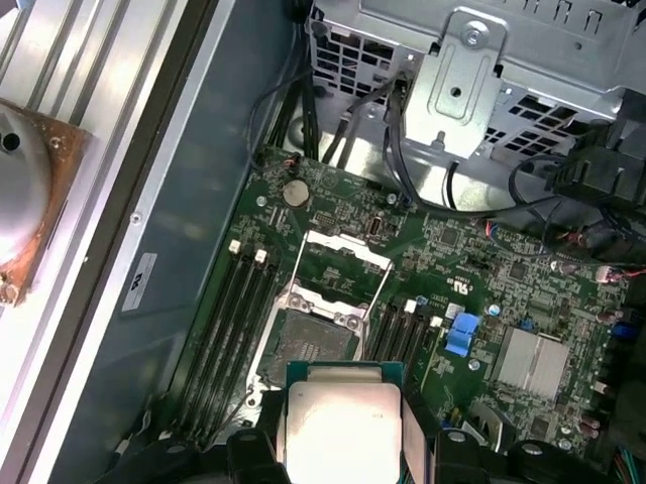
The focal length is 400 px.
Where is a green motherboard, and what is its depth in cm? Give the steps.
Position in the image: (447, 271)
Opposite edges: (208, 284), (580, 415)
Size in the image = sqrt((580 - 208)^2 + (415 - 284)^2) = 394 px
Physical size ≈ 29.7 cm
Distance from the camera = focal length * physical size / size in the image = 400 * 29.7 / 394 = 30.2 cm
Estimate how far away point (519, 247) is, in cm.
30.7
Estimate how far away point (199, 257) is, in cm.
27.1
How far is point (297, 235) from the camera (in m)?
0.310
